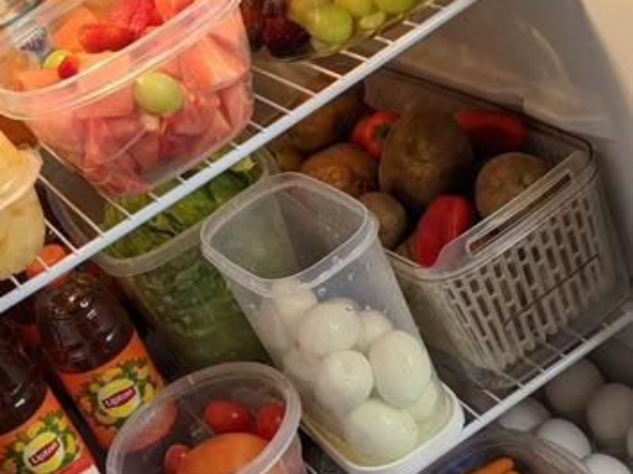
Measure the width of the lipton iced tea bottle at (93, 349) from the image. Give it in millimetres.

59 millimetres.

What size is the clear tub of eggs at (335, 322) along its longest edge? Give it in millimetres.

207 millimetres.

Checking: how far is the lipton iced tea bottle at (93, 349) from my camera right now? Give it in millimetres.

1159 millimetres.

